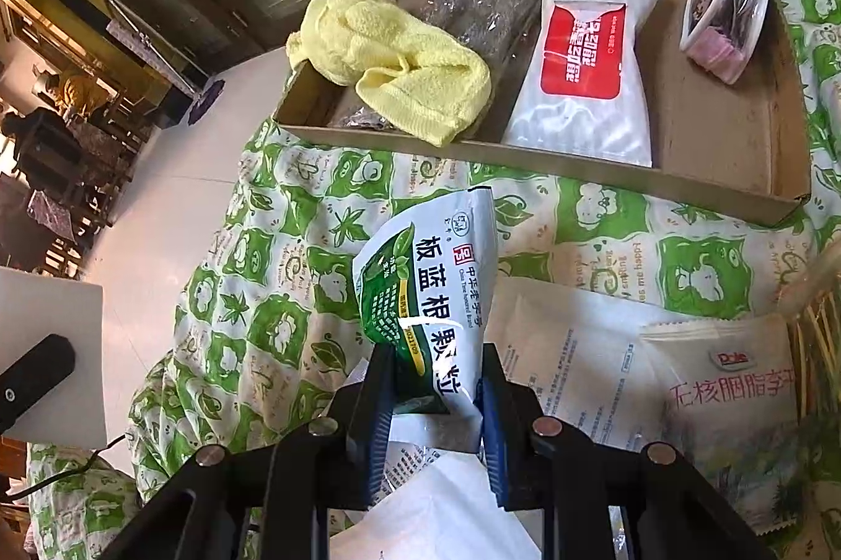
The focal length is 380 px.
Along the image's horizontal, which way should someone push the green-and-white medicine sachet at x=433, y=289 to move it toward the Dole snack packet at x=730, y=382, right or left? Right
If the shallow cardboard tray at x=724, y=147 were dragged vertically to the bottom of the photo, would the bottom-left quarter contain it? No
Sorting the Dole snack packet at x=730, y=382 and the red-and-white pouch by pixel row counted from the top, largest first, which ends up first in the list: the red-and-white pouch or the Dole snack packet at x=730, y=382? The Dole snack packet
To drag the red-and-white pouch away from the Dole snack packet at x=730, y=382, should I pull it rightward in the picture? No
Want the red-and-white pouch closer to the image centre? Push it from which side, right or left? Right
